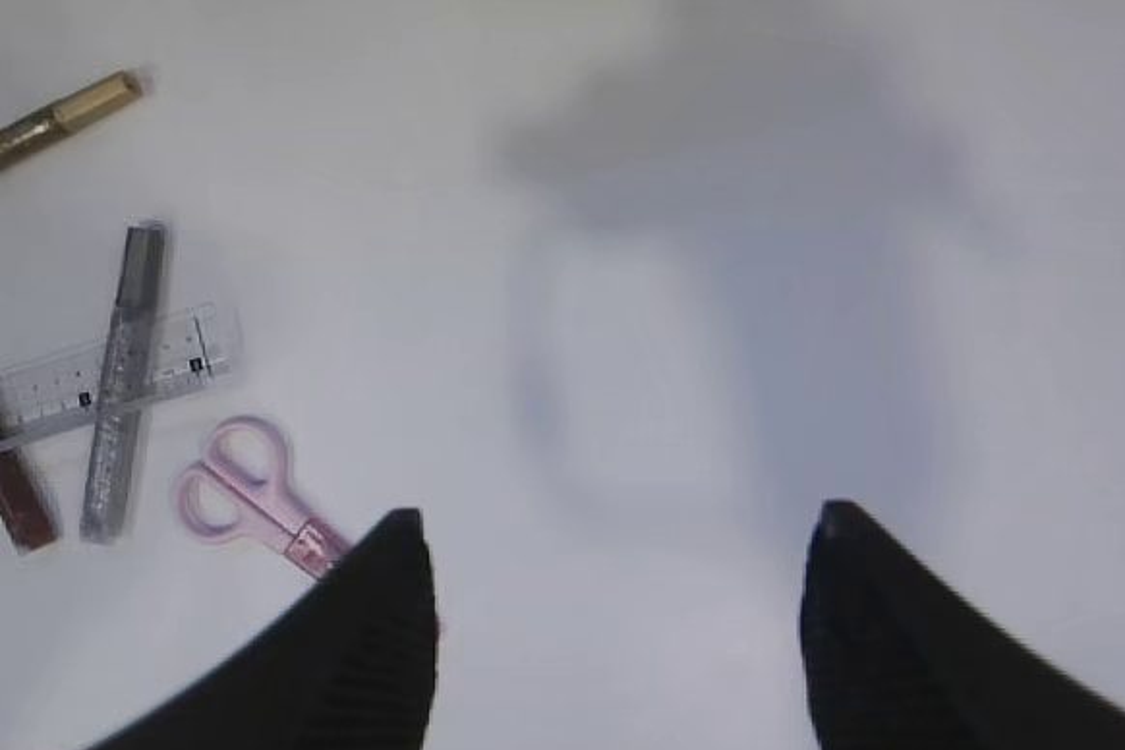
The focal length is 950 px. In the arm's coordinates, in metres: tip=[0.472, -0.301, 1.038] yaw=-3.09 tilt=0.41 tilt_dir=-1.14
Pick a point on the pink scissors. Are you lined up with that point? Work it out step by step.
Pink scissors: pixel (240, 495)
Going straight down, the gripper lands at: (702, 365)
Offset right in the picture ≈ -0.189 m
Offset up in the picture ≈ -0.054 m
Picture right, in the arm's axes = (cos(yaw), sin(yaw)) = (cos(-3.09), sin(-3.09)) = (-0.999, -0.052)
Picture up, in the arm's axes = (-sin(yaw), cos(yaw)) = (0.052, -0.999)
Move = offset right * picture right + offset up * picture up = -0.189 * (-0.999, -0.052) + (-0.054) * (0.052, -0.999) = (0.186, 0.064) m
New position = tip + move = (0.472, -0.301) + (0.186, 0.064) = (0.658, -0.237) m
Distance to move = sqrt(0.186^2 + 0.064^2) = 0.197 m
Lined up (within 0.02 m)? 0.197 >= 0.02, so no
